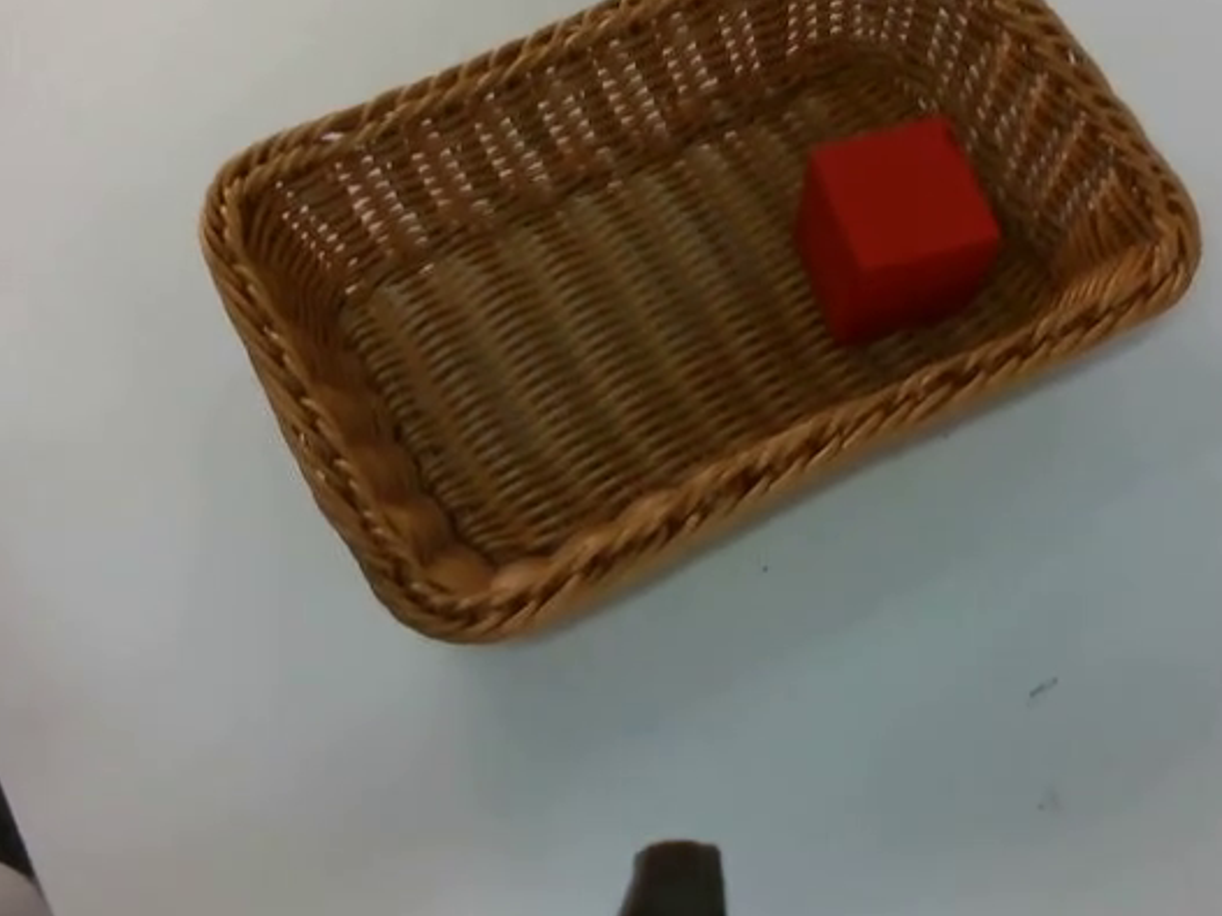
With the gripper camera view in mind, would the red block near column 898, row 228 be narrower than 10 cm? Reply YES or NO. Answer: YES
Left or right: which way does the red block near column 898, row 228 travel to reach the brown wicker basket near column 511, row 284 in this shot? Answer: Left
